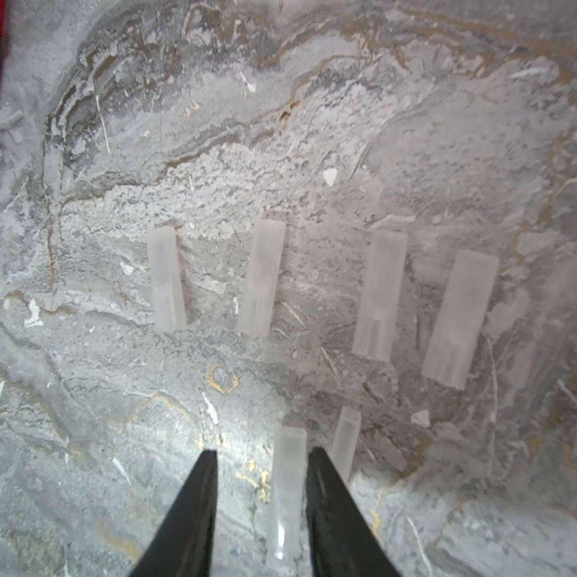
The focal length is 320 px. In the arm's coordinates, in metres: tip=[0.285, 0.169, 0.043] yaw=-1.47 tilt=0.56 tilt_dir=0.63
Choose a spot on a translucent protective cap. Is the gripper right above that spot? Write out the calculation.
Translucent protective cap: pixel (289, 480)
Going straight down, the gripper lands at: (293, 422)
Error right in the picture: about -0.001 m
Error up in the picture: about -0.022 m
Picture right, in the arm's axes = (cos(yaw), sin(yaw)) = (cos(-1.47), sin(-1.47)) = (0.101, -0.995)
Picture up, in the arm's axes = (-sin(yaw), cos(yaw)) = (0.995, 0.101)
Move = error right * picture right + error up * picture up = -0.001 * (0.101, -0.995) + (-0.022) * (0.995, 0.101) = (-0.022, -0.001) m
Target = tip + move = (0.285, 0.169) + (-0.022, -0.001) = (0.263, 0.168) m
Distance to move = sqrt((-0.022)^2 + (-0.001)^2) = 0.022 m
Lined up (within 0.02 m)? 0.022 >= 0.02, so no
